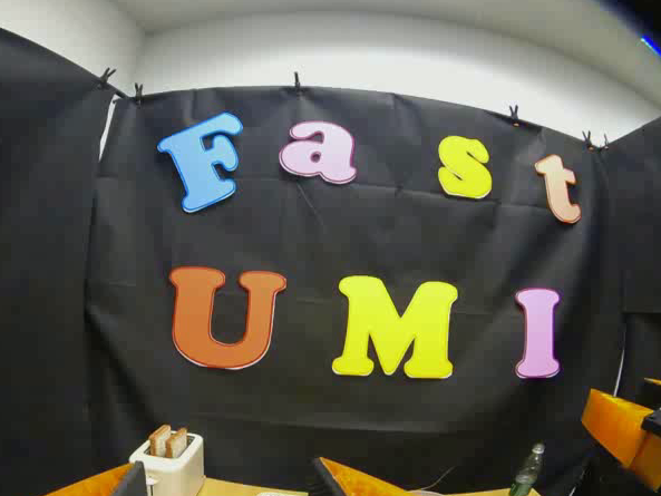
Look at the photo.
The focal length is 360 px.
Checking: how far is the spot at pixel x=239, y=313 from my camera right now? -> It's 87.4 cm away.
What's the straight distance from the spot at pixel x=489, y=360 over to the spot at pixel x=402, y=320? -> Around 28.3 cm.
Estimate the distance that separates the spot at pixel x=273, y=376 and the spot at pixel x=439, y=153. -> Roughly 86.4 cm in a straight line.
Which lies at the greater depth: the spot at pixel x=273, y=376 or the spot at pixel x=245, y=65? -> I think the spot at pixel x=245, y=65.
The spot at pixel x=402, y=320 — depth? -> Looks like 89.7 cm.
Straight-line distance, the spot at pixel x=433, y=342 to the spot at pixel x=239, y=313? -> Roughly 51.7 cm.
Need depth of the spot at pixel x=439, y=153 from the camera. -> The depth is 101.8 cm.
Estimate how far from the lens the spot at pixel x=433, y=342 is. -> I'd estimate 88.2 cm.
